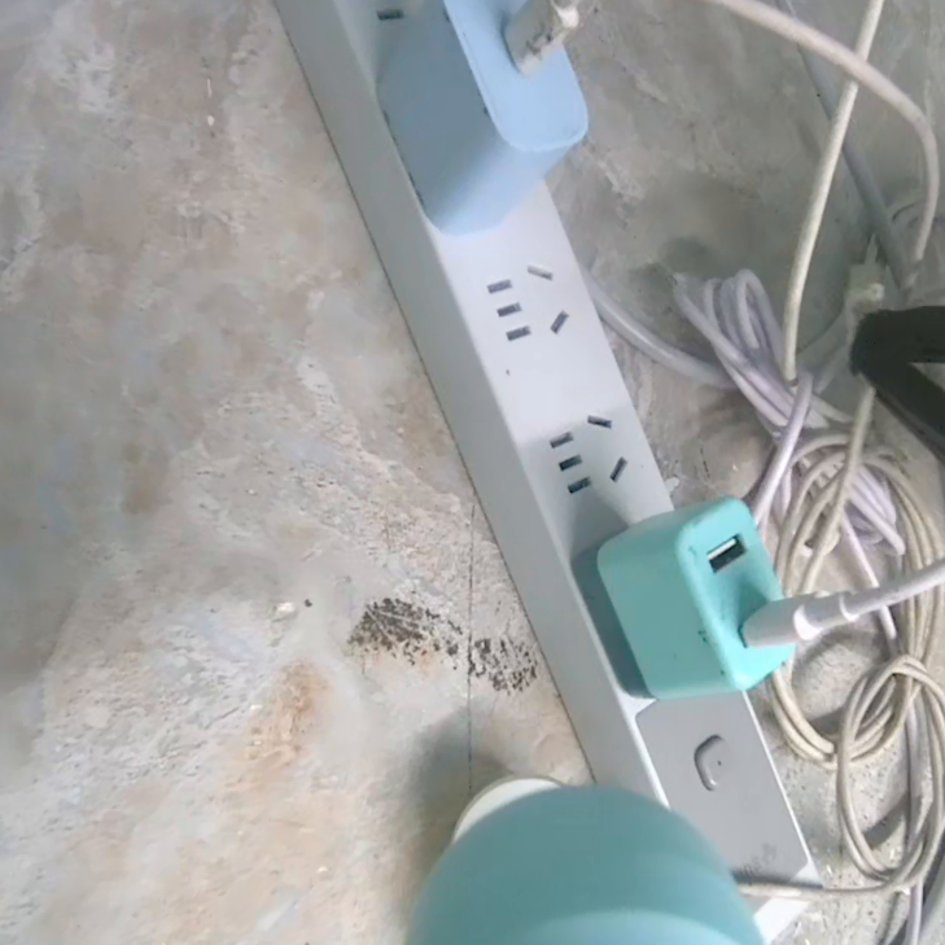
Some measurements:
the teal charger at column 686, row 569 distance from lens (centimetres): 20.3
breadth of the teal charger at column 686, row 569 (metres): 0.041
